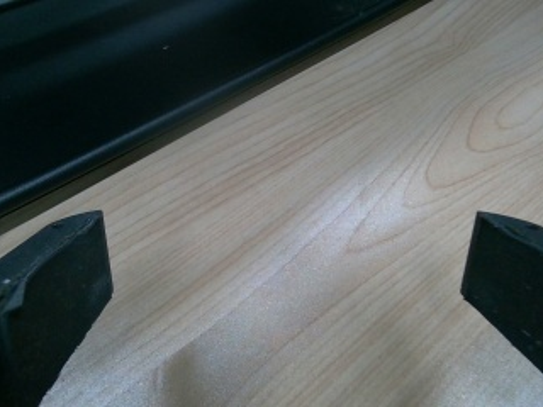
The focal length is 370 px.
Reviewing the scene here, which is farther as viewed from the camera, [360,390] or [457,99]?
[457,99]

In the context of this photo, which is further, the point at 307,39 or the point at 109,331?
the point at 307,39

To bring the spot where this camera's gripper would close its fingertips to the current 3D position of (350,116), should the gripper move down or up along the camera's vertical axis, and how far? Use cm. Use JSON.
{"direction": "up", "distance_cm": 6.1}

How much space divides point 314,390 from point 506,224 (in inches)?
3.45

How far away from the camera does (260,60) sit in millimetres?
253

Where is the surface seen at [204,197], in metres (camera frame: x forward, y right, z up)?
(0.190, -0.035, 0.003)

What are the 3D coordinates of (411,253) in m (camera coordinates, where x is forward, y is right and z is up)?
(0.169, 0.062, -0.022)

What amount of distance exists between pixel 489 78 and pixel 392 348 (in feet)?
0.666

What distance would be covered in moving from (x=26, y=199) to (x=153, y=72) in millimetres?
121

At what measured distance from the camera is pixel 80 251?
7.6 centimetres

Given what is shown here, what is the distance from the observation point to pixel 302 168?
0.664ft

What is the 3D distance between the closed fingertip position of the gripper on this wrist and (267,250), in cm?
5.9

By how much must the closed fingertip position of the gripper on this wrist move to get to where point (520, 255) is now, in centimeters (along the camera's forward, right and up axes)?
(-3.6, 4.7, -0.4)

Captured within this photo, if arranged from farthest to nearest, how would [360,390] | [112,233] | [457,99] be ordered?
[457,99] > [112,233] > [360,390]

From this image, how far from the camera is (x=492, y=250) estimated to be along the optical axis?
84mm

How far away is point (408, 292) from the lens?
0.157m

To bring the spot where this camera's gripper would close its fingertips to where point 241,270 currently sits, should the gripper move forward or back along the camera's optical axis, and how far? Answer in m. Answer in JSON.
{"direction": "forward", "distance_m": 0.050}

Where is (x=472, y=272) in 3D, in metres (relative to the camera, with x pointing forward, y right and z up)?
(0.092, 0.048, -0.017)

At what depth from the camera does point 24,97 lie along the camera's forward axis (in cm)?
23.0

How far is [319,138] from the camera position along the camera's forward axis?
218 mm

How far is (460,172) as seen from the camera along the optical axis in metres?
0.201

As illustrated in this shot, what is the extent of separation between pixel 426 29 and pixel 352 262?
226 mm

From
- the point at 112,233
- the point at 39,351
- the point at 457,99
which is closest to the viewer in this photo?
the point at 39,351

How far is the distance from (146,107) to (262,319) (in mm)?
148

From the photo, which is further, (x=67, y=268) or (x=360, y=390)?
(x=360, y=390)

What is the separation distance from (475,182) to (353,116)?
0.078 m

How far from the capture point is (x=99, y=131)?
0.208 meters
